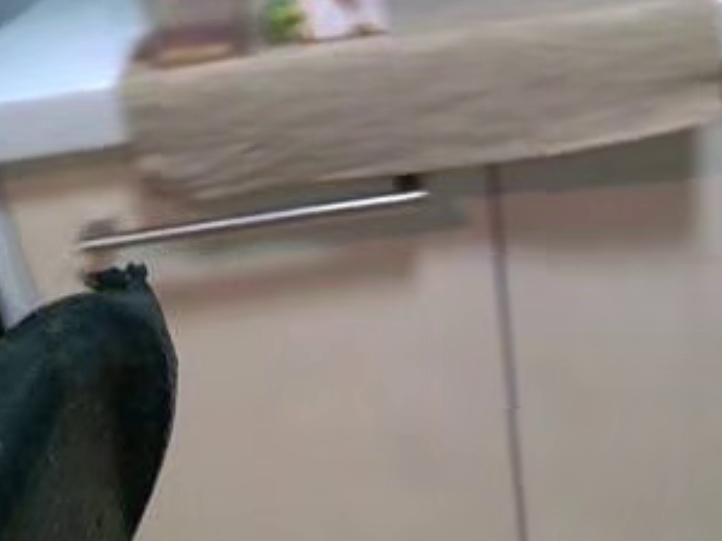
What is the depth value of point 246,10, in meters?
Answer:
roughly 0.540 m
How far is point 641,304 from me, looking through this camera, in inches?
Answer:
roughly 24.9 in
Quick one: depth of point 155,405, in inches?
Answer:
roughly 3.8 in
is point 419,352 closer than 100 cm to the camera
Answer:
yep
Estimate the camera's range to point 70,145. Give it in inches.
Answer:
roughly 21.5 in
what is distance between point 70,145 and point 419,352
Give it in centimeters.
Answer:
roughly 25.0 cm
